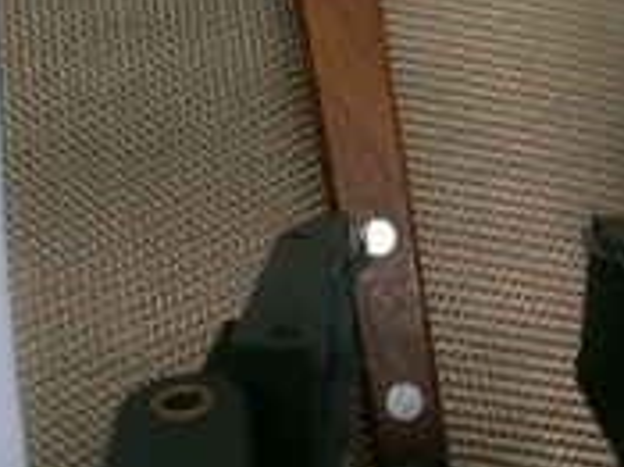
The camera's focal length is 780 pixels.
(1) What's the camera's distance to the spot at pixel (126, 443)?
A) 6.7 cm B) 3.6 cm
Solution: A) 6.7 cm
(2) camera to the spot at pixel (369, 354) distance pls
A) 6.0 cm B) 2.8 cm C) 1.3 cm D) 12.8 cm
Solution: D) 12.8 cm
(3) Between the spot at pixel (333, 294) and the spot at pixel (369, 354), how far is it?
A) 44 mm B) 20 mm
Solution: A) 44 mm
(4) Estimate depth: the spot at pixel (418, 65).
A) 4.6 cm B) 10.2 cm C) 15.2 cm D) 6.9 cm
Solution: C) 15.2 cm
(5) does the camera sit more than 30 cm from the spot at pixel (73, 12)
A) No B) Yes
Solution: A) No
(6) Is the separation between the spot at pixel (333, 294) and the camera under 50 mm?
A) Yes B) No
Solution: B) No
